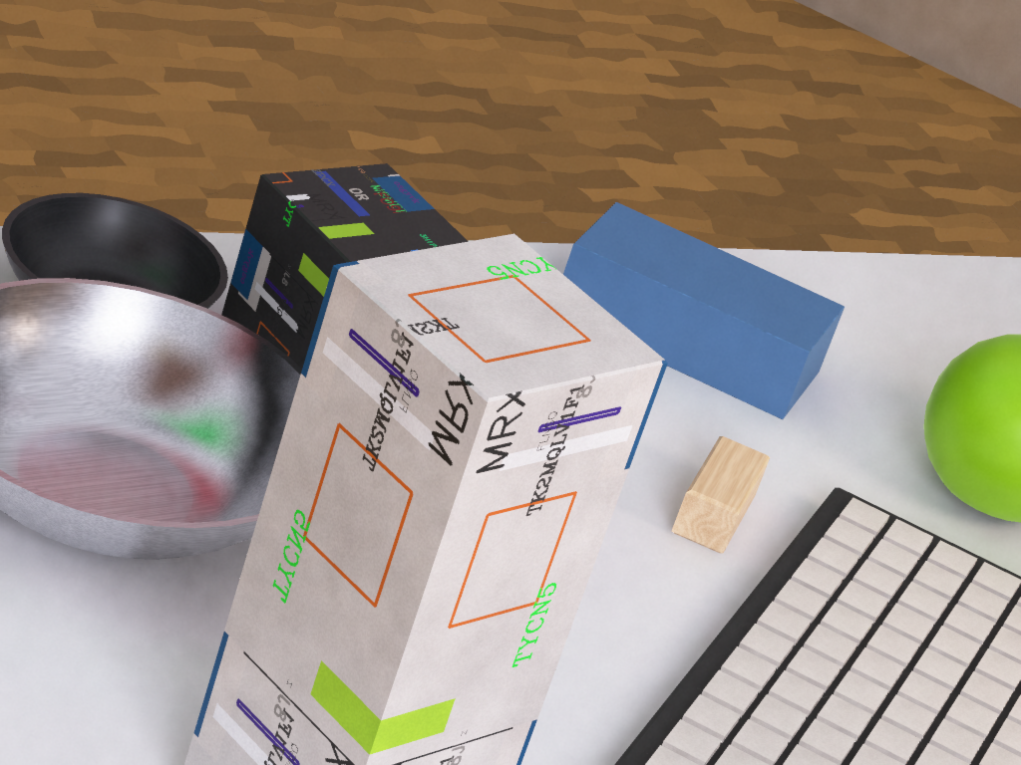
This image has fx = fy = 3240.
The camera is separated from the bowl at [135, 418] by 119.6 cm.
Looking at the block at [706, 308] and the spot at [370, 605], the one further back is the block at [706, 308].
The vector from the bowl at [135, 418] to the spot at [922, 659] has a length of 30.3 cm.
